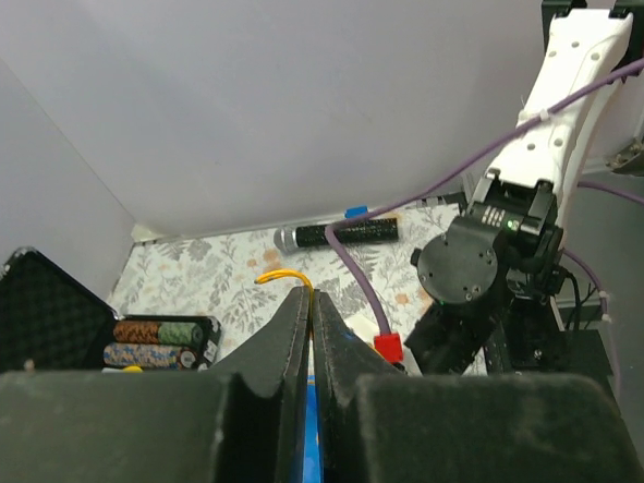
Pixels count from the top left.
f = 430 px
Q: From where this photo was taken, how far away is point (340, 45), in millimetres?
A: 620 millimetres.
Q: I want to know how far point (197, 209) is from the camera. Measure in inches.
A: Estimated at 36.4 inches.
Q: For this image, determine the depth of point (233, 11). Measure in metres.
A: 0.593 metres.
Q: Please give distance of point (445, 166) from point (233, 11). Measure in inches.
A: Around 17.0 inches, point to point.
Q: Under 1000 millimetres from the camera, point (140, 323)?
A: Yes.
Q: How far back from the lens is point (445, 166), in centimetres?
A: The camera is 77.7 centimetres from point (445, 166).
